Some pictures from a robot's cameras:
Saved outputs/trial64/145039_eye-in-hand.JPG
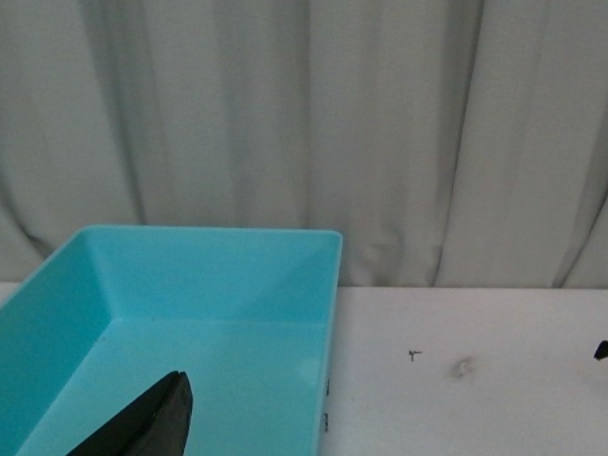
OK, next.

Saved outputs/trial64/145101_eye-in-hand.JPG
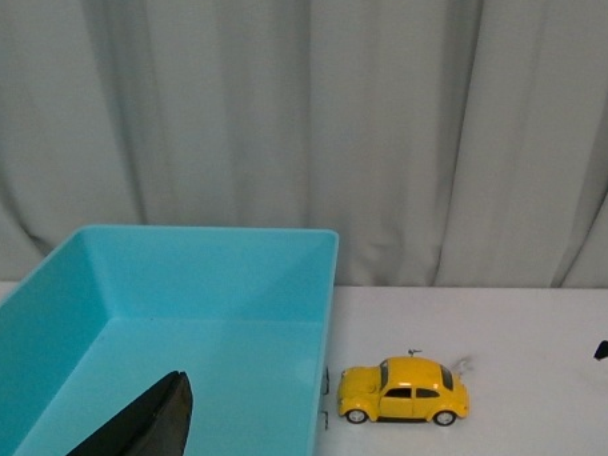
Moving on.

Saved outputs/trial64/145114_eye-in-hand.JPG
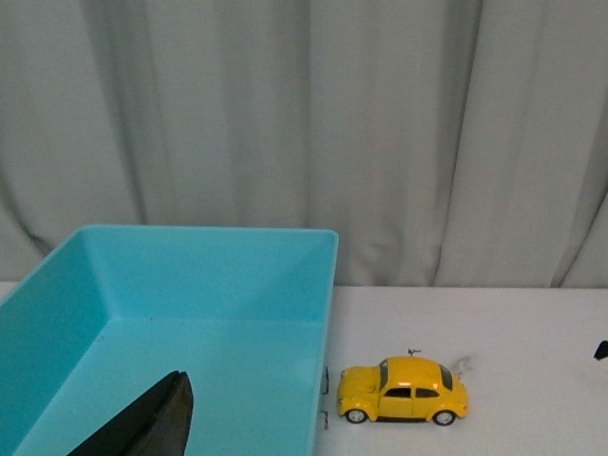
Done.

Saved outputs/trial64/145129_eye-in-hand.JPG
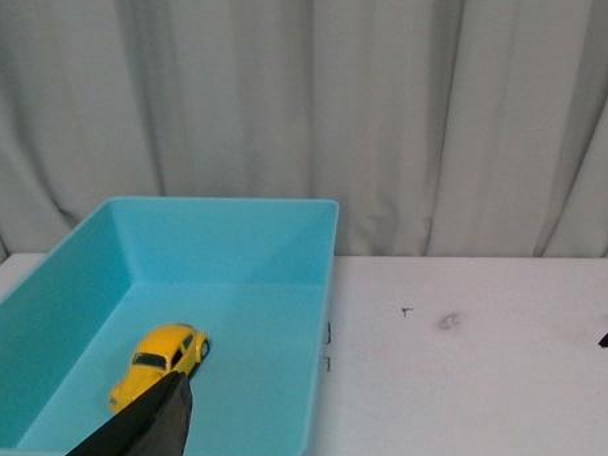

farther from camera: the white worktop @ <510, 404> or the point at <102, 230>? The point at <102, 230>.
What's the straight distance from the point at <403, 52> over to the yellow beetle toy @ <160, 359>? 320 mm.
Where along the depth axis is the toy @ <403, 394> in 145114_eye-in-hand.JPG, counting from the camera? 400 mm.
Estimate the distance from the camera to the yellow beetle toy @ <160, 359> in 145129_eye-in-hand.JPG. 410 mm.
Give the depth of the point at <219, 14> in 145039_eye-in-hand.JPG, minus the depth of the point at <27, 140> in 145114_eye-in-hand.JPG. -80 mm.
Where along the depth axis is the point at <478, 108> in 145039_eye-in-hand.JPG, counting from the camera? 452 mm.
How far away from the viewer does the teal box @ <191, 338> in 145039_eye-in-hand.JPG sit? 514 mm.
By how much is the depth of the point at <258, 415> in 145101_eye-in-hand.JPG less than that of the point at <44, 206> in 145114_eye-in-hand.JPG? 131 mm.
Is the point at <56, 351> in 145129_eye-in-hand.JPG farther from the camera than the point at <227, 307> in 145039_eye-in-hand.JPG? No.
